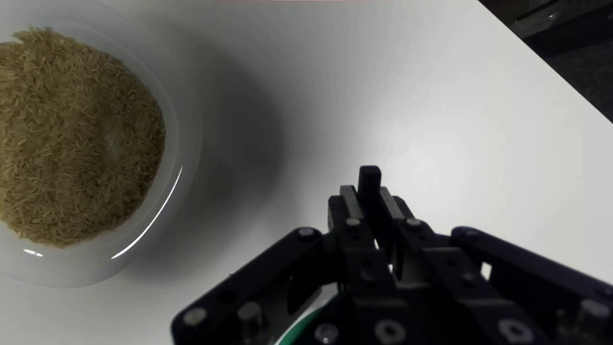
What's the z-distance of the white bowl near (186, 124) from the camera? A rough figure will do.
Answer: Around 261 millimetres.
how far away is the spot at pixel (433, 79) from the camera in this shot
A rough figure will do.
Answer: Around 288 millimetres.
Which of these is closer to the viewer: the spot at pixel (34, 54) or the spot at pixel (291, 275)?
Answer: The spot at pixel (291, 275).
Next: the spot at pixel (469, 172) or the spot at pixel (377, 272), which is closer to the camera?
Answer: The spot at pixel (377, 272).
